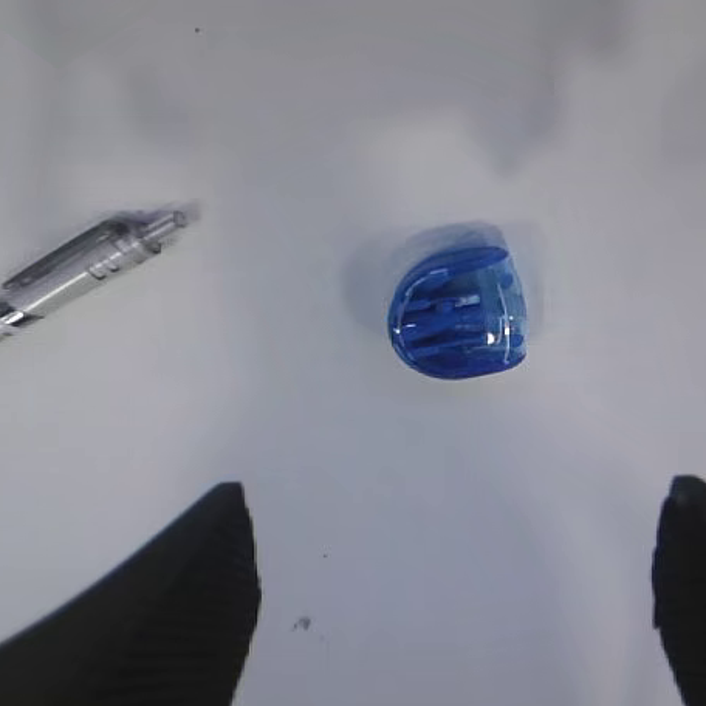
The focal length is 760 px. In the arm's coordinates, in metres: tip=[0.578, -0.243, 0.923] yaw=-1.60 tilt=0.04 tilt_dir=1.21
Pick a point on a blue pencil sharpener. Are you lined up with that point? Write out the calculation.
Blue pencil sharpener: at (459, 318)
Going straight down, the gripper lands at: (459, 280)
Offset right in the picture ~ -0.001 m
Offset up in the picture ~ -0.011 m
Picture right, in the arm's axes = (cos(yaw), sin(yaw)) = (cos(-1.60), sin(-1.60)) = (-0.029, -1.000)
Picture up, in the arm's axes = (-sin(yaw), cos(yaw)) = (1.000, -0.029)
Move = offset right * picture right + offset up * picture up = -0.001 * (-0.029, -1.000) + (-0.011) * (1.000, -0.029) = (-0.011, 0.001) m
Target = tip + move = (0.578, -0.243) + (-0.011, 0.001) = (0.567, -0.242) m
Distance to move = sqrt((-0.011)**2 + 0.001**2) = 0.011 m
Lined up (within 0.02 m)? 0.011 < 0.02, so yes
